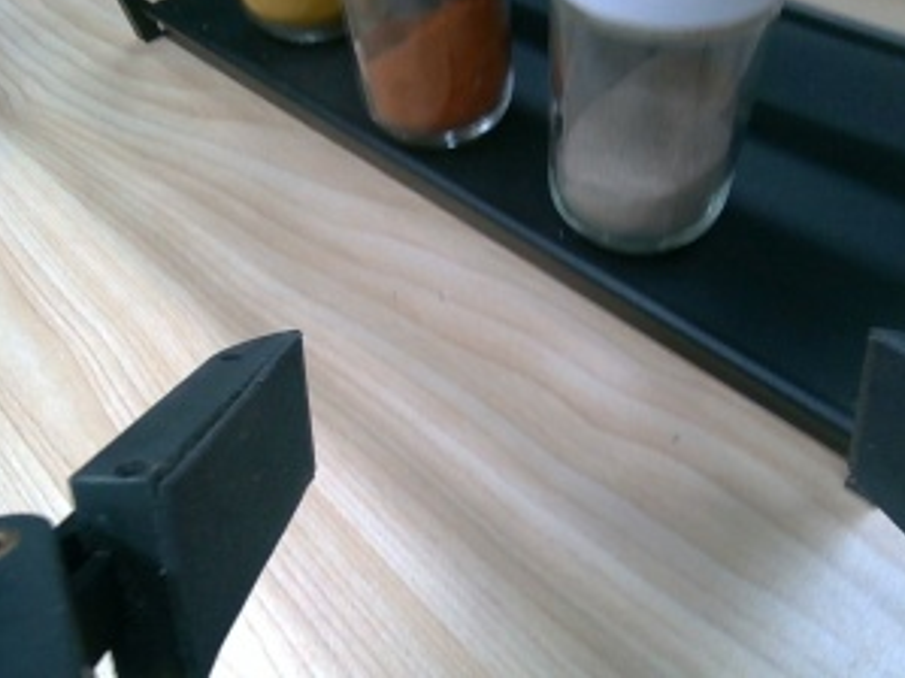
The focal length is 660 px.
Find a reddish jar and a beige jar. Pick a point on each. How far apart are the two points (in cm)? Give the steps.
Reddish jar: at (428, 43), depth ~ 21.6 cm
Beige jar: at (655, 101), depth ~ 16.8 cm
Difference across the image ~ 7.3 cm
Depth difference = 21.6 - 16.8 = 4.8 cm
Straight-line distance = sqrt(difference across the image**2 + depth difference**2) = sqrt(7.3**2 + 4.8**2) = 8.7 cm
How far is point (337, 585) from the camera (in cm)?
17.2
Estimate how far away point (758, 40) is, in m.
0.16
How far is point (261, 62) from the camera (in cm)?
29.9
